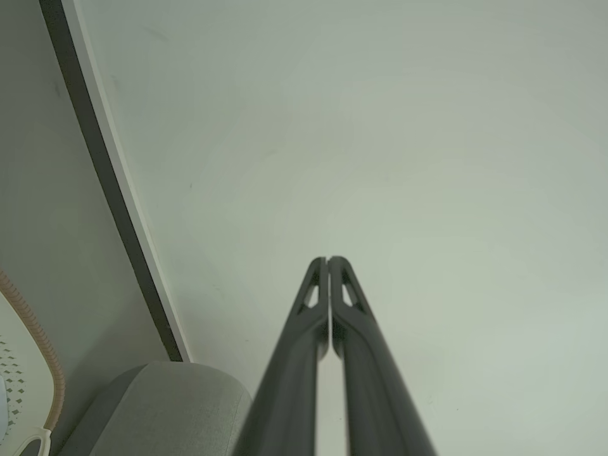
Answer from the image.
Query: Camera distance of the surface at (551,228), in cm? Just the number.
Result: 65.5
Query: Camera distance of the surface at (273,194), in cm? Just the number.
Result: 68.0
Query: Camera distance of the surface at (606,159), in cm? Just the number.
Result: 57.3
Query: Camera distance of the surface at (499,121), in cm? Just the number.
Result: 56.6
